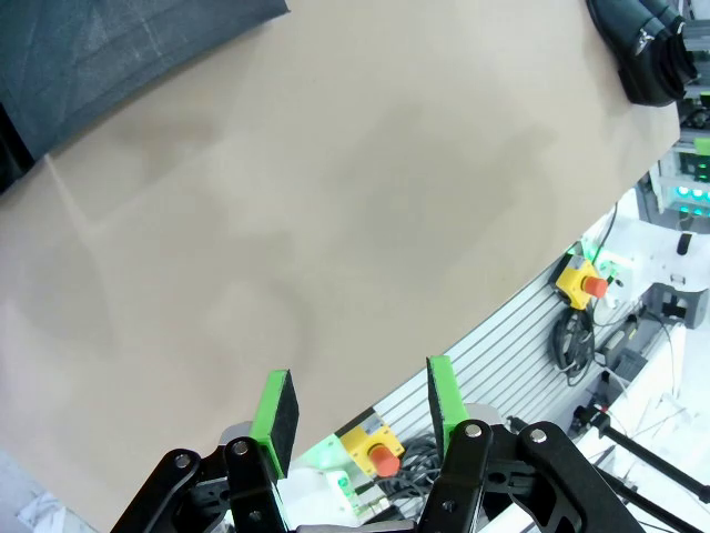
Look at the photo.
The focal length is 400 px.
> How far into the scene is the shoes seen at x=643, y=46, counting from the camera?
Around 41.2 centimeters.
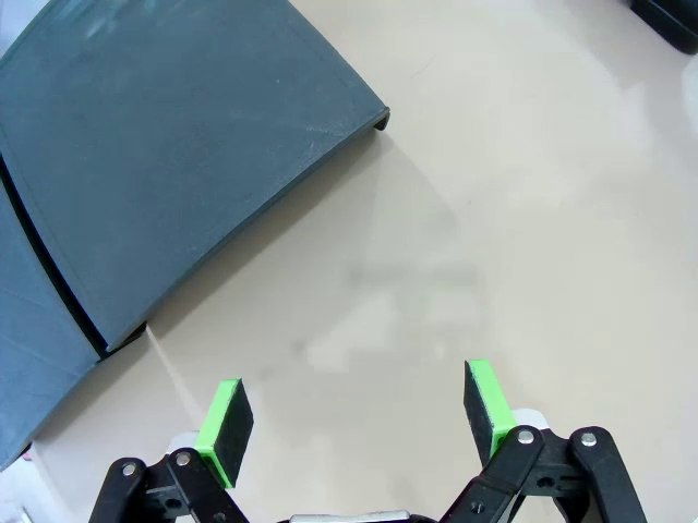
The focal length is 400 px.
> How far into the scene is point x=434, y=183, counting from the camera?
Around 24.8 centimeters.
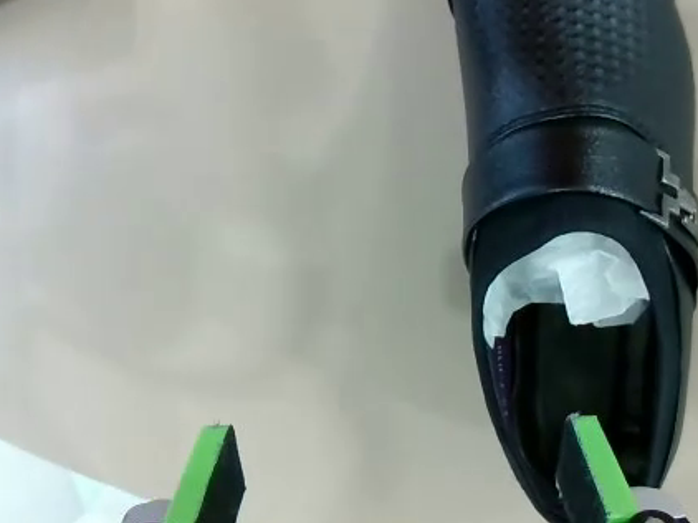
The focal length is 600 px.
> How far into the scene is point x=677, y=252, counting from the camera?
Around 15.5 centimeters.
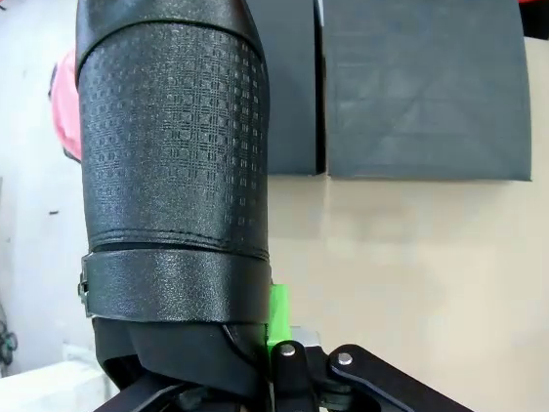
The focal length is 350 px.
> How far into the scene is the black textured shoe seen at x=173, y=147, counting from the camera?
Around 9.7 centimeters.
